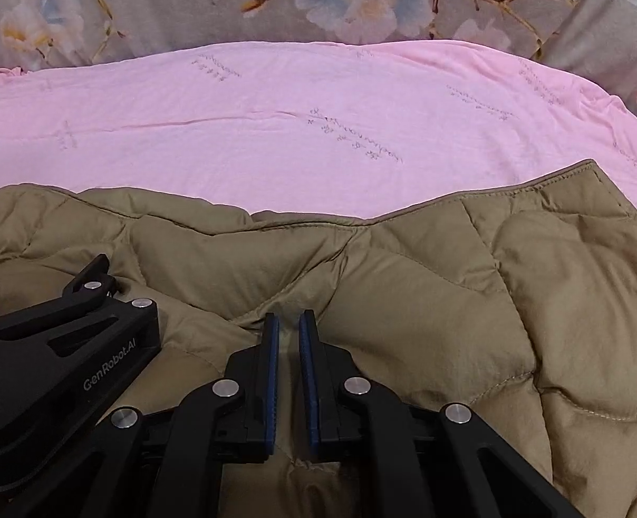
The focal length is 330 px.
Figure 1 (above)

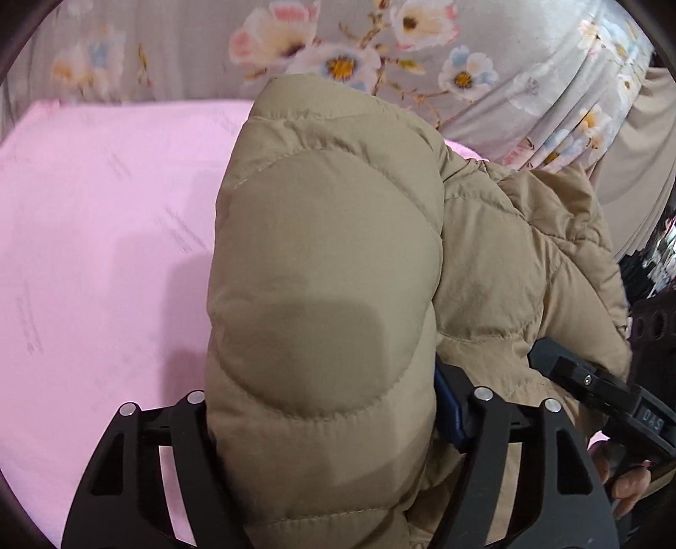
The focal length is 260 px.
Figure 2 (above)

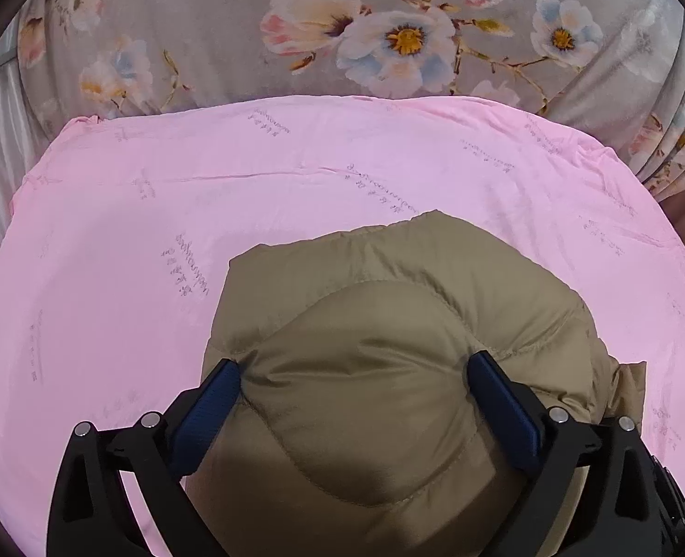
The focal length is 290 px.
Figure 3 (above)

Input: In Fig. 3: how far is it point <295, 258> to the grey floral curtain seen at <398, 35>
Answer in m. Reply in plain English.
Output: The Euclidean distance from point <295, 258> to the grey floral curtain seen at <398, 35> measures 0.478 meters.
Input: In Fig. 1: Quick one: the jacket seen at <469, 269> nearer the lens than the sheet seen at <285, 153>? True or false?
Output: true
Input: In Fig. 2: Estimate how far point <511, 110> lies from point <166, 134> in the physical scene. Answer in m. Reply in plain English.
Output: Point <511, 110> lies at a distance from point <166, 134> of about 0.848 meters.
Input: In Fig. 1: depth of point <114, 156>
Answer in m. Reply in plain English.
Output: Relative to the camera, point <114, 156> sits at a depth of 0.265 meters.
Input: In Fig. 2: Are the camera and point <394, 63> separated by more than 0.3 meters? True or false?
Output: true
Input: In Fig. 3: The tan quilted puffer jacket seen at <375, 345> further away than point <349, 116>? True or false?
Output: false
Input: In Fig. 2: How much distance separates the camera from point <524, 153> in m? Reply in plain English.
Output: The distance from the camera to point <524, 153> is 0.606 meters.
